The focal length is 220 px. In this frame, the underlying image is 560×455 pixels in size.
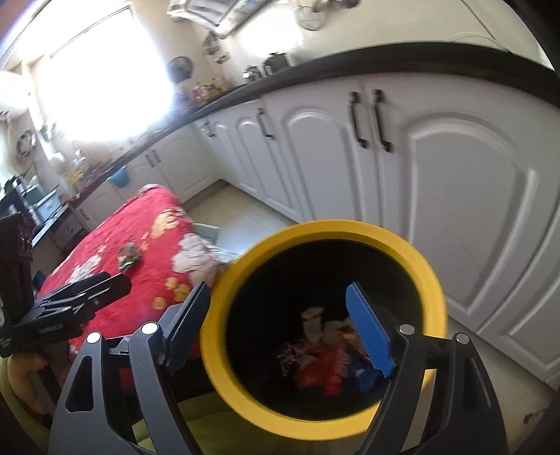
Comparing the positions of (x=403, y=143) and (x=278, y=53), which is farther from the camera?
(x=278, y=53)

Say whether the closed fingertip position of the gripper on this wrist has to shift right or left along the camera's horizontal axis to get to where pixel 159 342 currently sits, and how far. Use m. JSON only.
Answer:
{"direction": "left", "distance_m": 0.048}

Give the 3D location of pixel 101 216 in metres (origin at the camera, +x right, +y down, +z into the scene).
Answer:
(-1.481, -0.113, 1.346)

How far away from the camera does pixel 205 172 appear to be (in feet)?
5.75

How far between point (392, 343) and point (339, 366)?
269mm

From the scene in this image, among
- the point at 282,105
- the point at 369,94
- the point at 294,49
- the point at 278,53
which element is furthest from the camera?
the point at 278,53

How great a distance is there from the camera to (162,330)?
7.2cm

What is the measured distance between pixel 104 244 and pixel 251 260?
46.8cm

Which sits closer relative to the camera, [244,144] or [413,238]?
[413,238]

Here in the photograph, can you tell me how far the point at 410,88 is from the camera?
0.781ft

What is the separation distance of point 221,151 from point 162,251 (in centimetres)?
120.0

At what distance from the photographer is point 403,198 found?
0.41m

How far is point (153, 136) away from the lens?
5.526 feet

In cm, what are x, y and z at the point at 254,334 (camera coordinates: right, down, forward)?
(-3.6, 15.8, 29.6)

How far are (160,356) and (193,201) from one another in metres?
1.88

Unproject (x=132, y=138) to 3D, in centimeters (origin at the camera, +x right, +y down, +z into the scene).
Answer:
(-148.9, -93.2, 166.7)

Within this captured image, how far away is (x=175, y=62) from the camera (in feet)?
4.95

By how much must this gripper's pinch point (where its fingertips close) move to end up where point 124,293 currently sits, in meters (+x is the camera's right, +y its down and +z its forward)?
(-0.127, 0.016, 0.008)

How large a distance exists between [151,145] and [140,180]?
29.4cm

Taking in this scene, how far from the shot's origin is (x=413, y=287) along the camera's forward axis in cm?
20.9

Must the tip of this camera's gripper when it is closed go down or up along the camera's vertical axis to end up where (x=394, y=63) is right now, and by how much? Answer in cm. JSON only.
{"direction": "up", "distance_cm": 29.5}

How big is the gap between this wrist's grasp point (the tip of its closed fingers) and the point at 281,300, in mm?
219

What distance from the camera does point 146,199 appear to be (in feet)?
1.78

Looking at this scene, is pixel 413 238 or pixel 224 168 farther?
pixel 224 168

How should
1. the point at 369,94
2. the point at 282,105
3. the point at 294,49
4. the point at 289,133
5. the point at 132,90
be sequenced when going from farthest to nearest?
the point at 132,90
the point at 294,49
the point at 289,133
the point at 282,105
the point at 369,94

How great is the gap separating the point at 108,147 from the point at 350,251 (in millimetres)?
2395

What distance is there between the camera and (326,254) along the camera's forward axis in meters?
0.31
